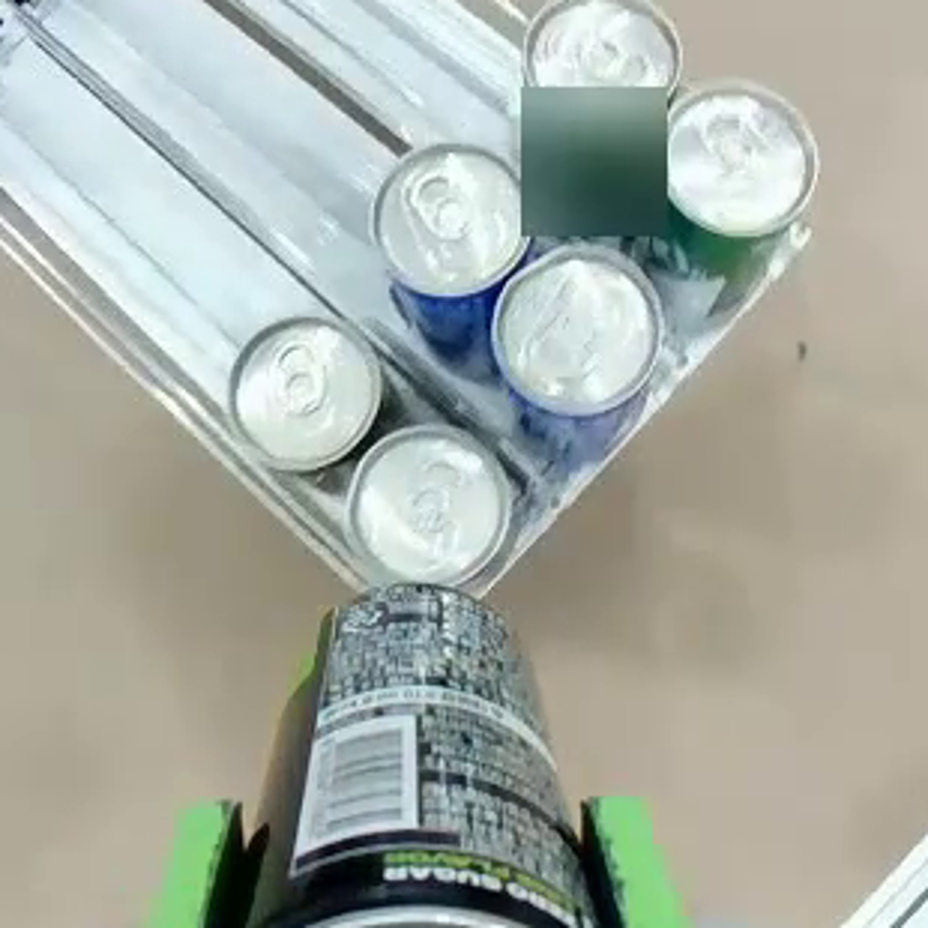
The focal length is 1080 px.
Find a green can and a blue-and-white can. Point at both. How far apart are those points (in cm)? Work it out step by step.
Green can: pixel (743, 157), depth ≈ 31.8 cm
Blue-and-white can: pixel (450, 237), depth ≈ 32.8 cm
Difference across the image ≈ 9.7 cm
Depth difference = 32.8 - 31.8 = 1.0 cm
Total distance = √(difference across the image² + depth difference²) = √(9.7² + 1.0²) = 9.8 cm
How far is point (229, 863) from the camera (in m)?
0.136
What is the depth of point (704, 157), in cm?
31.9
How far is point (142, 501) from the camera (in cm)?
48.2
